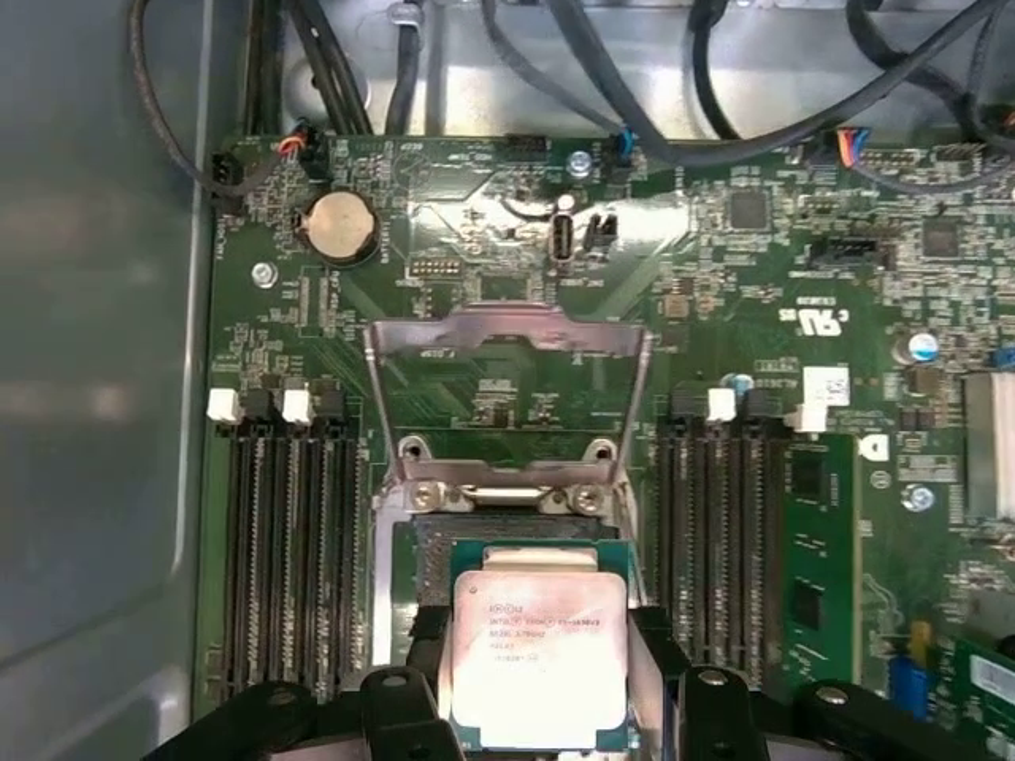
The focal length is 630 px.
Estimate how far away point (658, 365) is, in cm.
18.6
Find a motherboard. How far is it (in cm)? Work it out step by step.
Pixel: (790, 321)
Edges: (209, 423), (1002, 435)
Size in pixels = sqrt((1002 - 209)^2 + (435 - 423)^2) = 793 px
Actual size: about 22.0 cm
Distance = focal length * actual size / size in pixels = 630 * 22.0 / 793 = 17.5 cm
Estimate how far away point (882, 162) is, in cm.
19.1
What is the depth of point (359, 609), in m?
0.181
